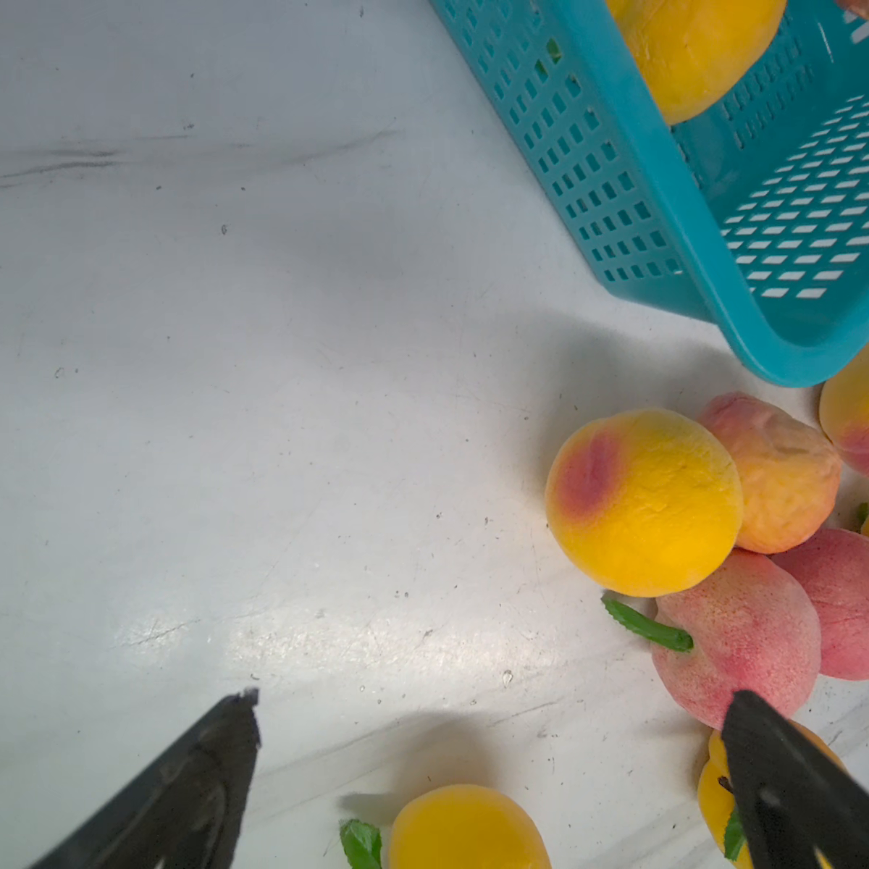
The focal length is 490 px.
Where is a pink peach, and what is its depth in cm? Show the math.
Pixel: (746, 617)
Opposite edges: (668, 691), (811, 603)
Size in pixels = √((811 − 668)² + (691 − 603)²) = 168 px
Real size ≈ 7.7 cm
Depth = focal length × real size / size in pixels = 490 × 7.7 / 168 = 22.5 cm
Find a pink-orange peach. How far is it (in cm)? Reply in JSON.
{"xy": [785, 457], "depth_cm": 21.8}
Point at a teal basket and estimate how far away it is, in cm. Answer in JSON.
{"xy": [775, 219], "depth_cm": 22.6}
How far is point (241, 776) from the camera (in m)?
0.09
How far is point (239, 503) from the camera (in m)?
0.20
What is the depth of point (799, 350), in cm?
15.4
